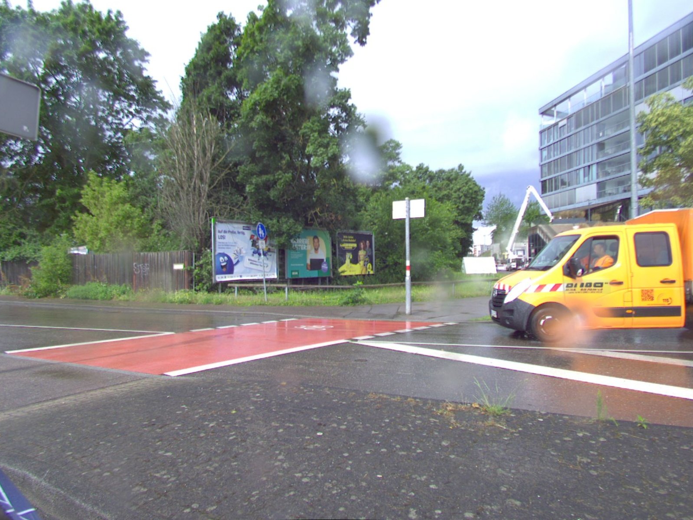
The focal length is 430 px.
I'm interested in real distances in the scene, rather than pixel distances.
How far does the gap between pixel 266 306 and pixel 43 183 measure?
28928 millimetres

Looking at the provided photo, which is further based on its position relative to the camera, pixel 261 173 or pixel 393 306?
pixel 261 173

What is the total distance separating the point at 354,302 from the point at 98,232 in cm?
1473

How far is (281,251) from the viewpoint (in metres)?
23.3

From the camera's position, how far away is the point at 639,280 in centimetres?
814

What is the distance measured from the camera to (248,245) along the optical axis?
1962 cm

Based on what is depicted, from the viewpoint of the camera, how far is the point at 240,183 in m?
21.8

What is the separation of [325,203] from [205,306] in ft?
27.9

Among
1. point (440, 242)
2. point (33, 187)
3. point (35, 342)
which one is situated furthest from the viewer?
point (33, 187)

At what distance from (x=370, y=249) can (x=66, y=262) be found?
656 inches

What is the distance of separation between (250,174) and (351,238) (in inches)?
329

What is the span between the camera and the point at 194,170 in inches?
763

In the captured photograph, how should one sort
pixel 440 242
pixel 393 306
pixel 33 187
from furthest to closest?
1. pixel 33 187
2. pixel 440 242
3. pixel 393 306

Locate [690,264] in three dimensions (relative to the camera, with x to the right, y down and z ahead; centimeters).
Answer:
(624, 8, 804)

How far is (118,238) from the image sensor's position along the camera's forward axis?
22.3 m

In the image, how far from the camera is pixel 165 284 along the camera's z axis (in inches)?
713

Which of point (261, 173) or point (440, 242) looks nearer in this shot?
point (261, 173)

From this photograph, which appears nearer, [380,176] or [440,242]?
[440,242]

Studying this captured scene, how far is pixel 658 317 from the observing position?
8100 millimetres

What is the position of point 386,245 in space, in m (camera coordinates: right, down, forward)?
(2.54, -0.92, 27.93)

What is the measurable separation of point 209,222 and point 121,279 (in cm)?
460

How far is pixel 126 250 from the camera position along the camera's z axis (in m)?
20.8

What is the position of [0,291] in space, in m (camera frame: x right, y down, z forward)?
(-18.61, 1.67, 22.67)
